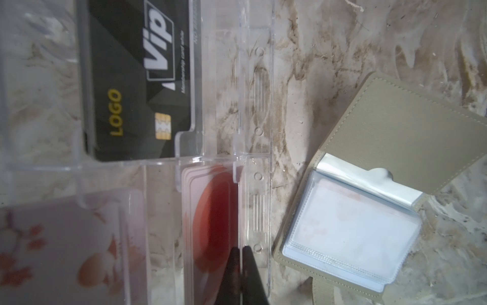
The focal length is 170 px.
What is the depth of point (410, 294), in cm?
15.1
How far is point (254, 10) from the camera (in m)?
0.138
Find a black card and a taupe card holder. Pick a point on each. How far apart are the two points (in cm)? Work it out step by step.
Black card: at (136, 87), depth: about 6.5 cm
Taupe card holder: at (399, 130), depth: about 11.5 cm
Offset across the image: about 14.7 cm
Depth offset = 11.5 - 6.5 = 5.0 cm
Straight-line distance = sqrt(offset across the image^2 + depth offset^2) = sqrt(14.7^2 + 5.0^2) = 15.5 cm
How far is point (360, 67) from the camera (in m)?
0.139
